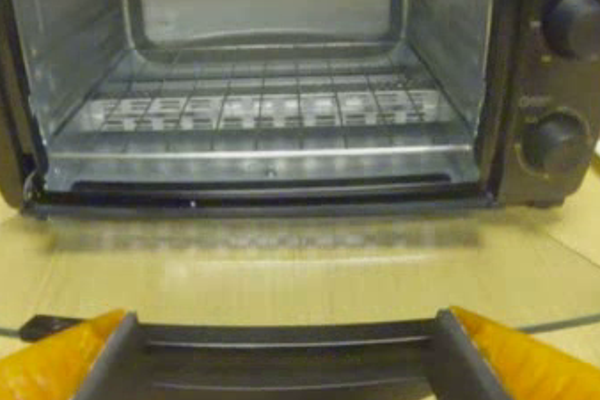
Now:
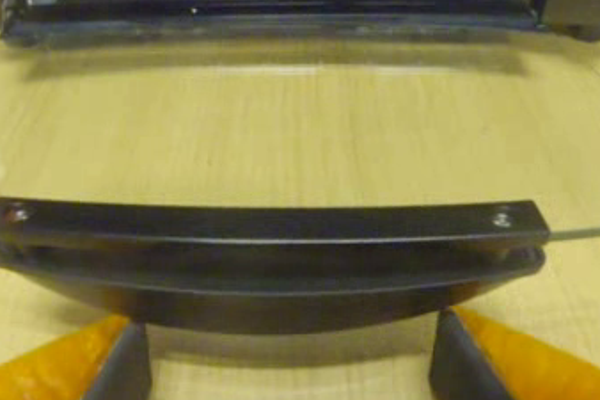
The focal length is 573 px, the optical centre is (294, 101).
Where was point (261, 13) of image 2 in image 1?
[250, 206]
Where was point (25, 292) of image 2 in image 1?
out of view
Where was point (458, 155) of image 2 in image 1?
hidden
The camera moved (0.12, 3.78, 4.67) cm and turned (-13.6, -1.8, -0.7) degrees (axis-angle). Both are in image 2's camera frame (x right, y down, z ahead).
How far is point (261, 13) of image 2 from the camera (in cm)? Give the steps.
Match in image 1: (250, 206)
Lens distortion: too large to triangulate
Depth ≈ 26.4 cm
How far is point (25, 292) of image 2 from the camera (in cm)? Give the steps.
Match in image 1: out of view, so can't triangulate
Depth ≈ 15.7 cm
